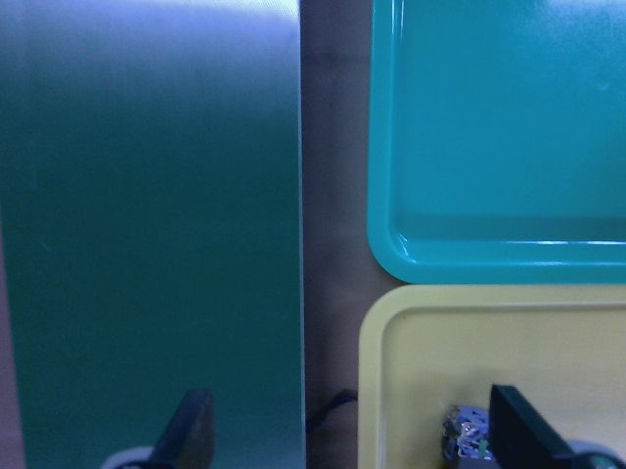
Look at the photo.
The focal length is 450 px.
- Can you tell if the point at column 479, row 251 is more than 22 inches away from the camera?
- No
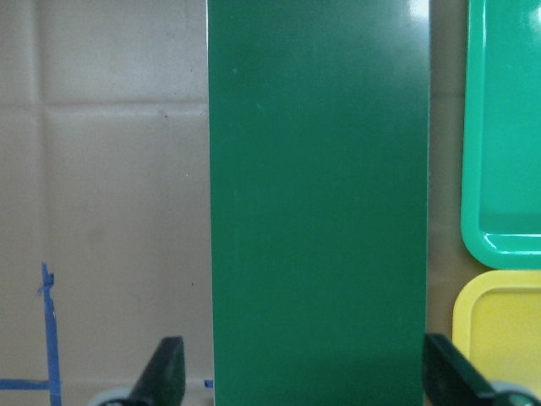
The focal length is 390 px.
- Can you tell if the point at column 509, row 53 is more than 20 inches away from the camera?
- No
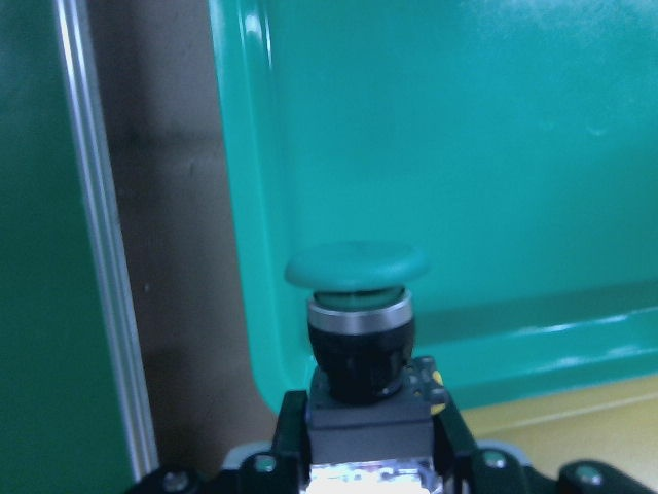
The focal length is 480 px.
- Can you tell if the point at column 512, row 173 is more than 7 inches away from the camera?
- Yes
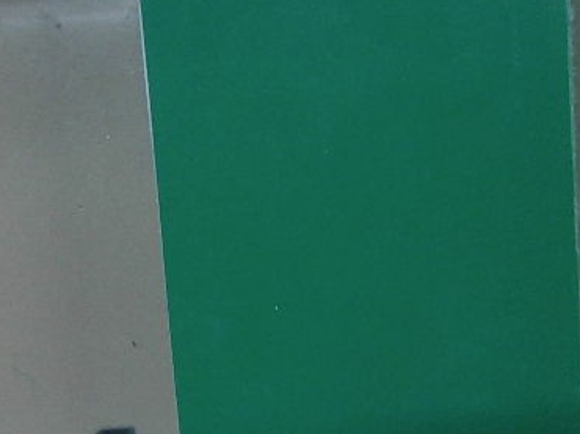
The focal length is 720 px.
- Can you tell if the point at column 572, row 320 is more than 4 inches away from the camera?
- Yes
